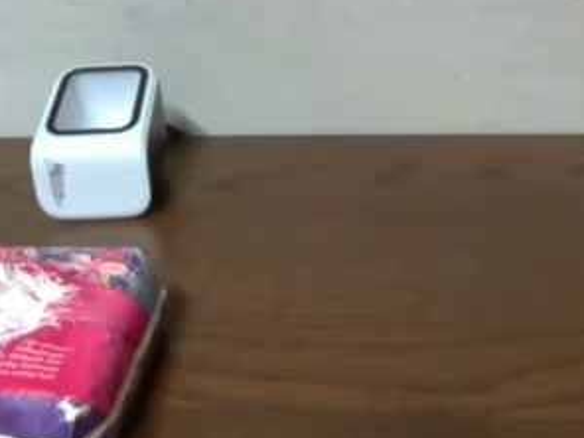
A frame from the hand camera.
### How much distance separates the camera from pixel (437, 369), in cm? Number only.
33.7

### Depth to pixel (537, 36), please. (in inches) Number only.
21.4

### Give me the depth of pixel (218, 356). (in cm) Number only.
35.6

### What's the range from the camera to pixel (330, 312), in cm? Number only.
38.3

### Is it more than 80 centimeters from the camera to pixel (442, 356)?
No.

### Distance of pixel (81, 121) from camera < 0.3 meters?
No.

